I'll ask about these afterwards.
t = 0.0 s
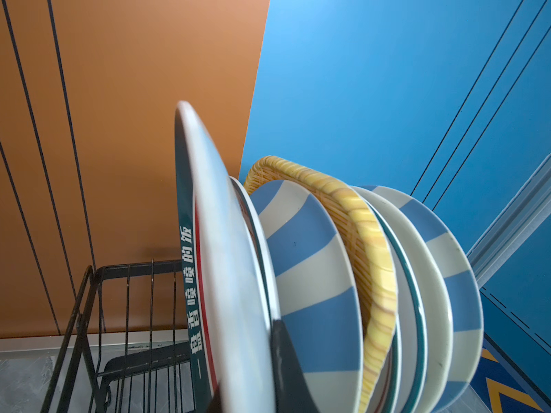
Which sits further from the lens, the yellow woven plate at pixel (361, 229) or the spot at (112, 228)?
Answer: It's the spot at (112, 228).
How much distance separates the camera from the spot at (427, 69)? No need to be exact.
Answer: Its depth is about 329 mm.
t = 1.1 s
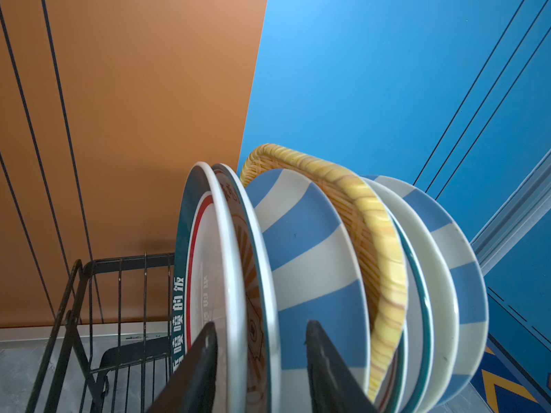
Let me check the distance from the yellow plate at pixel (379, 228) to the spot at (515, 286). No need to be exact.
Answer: Somewhere around 637 mm.
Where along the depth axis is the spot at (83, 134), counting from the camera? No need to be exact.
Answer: Somewhere near 260 mm.
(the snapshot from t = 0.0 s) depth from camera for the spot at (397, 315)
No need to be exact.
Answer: Depth: 115 mm.
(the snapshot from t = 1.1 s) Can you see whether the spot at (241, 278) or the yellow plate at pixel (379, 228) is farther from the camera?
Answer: I'd go with the yellow plate at pixel (379, 228).
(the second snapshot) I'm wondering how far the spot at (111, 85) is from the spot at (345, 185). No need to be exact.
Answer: Roughly 272 mm.
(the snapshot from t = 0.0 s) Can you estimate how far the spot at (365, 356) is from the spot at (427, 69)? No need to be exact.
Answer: Around 363 mm.
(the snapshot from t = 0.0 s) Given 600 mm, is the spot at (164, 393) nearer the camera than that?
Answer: yes
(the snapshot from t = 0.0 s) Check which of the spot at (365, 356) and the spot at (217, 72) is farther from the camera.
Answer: The farther one is the spot at (217, 72).
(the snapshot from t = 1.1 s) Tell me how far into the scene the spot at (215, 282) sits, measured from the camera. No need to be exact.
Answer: Around 171 mm.
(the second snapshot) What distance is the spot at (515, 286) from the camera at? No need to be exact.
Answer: About 531 mm from the camera.
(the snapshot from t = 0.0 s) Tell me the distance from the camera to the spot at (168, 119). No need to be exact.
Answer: Estimated at 277 mm.
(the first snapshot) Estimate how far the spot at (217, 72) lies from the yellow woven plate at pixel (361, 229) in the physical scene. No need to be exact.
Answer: The distance is about 240 mm.
